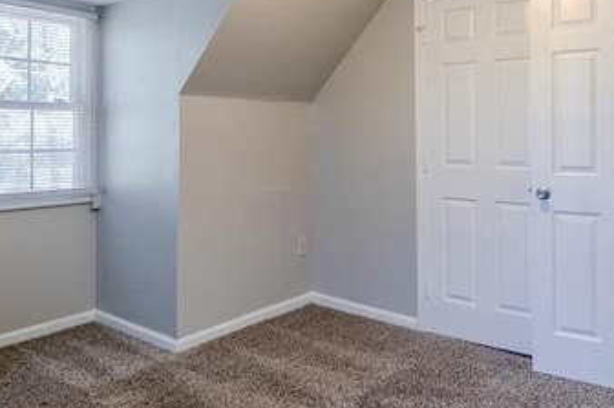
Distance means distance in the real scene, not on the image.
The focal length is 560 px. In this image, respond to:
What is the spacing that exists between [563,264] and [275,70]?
6.95 ft

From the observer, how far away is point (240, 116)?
12.3ft

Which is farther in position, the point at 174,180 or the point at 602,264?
the point at 174,180

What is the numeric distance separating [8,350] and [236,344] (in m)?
1.35

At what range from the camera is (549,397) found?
106 inches

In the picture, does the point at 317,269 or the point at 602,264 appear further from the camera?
the point at 317,269

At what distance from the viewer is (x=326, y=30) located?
354 centimetres

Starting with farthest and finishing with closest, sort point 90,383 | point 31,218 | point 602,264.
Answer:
point 31,218 → point 90,383 → point 602,264

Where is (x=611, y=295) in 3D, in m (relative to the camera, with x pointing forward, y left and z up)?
(2.67, -1.52, -0.46)

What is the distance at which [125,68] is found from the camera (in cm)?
385

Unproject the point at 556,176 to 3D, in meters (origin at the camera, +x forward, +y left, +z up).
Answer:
(2.77, -1.30, 0.14)

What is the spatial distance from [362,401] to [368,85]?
78.7 inches

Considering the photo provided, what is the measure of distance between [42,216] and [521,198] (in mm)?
3030

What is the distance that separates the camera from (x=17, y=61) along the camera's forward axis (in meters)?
3.75

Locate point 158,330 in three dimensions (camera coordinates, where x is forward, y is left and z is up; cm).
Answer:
(373, 88, -74)

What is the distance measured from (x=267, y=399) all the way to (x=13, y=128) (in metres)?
2.34

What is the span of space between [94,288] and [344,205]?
1.81 meters

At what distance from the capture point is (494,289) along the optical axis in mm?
3308

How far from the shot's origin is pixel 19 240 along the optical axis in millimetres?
3874

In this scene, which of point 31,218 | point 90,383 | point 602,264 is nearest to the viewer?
point 602,264

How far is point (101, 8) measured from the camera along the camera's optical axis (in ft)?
13.1

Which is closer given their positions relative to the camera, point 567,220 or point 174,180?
point 567,220

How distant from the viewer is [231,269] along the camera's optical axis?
3.83 metres
